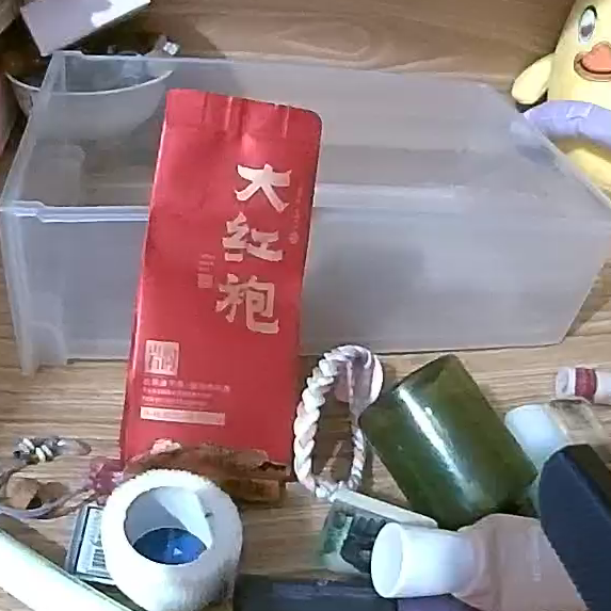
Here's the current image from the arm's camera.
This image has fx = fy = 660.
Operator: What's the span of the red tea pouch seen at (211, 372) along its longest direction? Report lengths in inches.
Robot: 4.5 in
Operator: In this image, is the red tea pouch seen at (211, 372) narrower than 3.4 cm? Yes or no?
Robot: no
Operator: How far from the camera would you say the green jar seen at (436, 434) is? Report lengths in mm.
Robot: 199 mm
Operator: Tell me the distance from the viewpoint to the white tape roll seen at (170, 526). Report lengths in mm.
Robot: 181 mm
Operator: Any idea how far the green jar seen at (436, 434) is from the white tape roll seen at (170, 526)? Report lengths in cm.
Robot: 8.7 cm
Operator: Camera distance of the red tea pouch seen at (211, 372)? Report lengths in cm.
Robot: 20.4 cm
